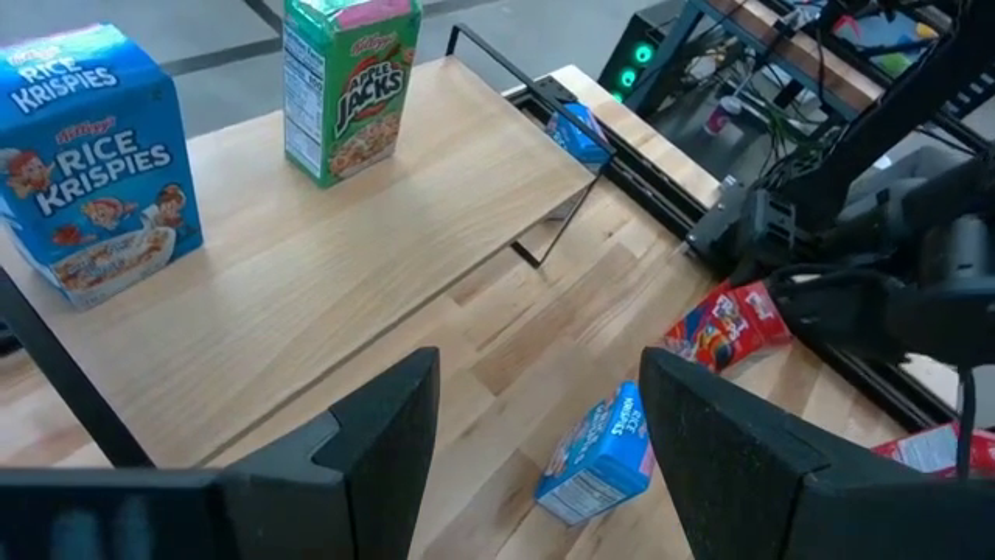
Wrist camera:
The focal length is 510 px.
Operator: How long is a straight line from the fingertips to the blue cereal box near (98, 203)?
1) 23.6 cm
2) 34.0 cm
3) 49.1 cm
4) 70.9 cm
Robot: 1)
